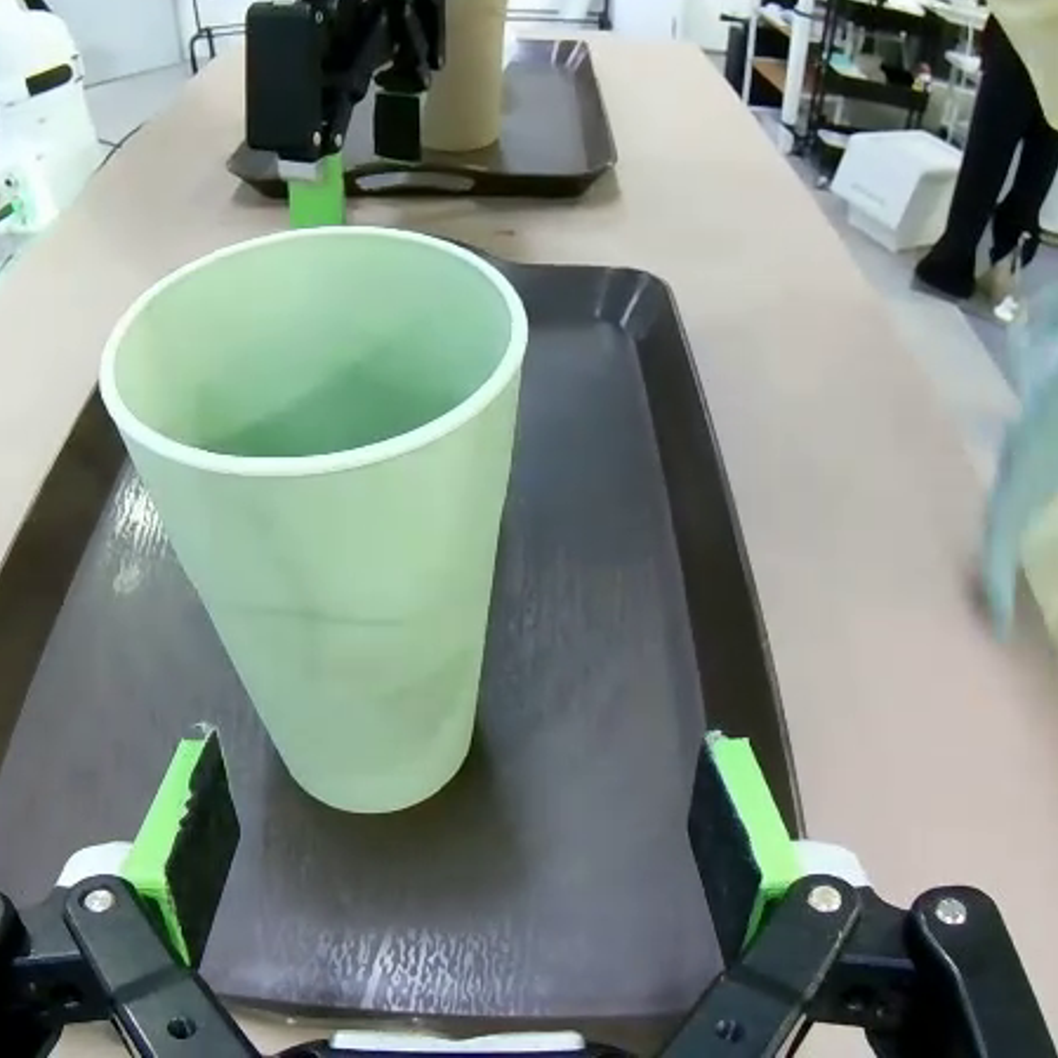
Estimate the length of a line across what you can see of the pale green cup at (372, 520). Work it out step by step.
Actual size: about 7.1 cm
Edges: (150, 492), (496, 536)
Size in pixels = sqrt((496 - 150)^2 + (536 - 492)^2) = 349 px
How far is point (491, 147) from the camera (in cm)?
63.9
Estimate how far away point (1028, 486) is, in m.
0.317
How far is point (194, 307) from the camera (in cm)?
18.9
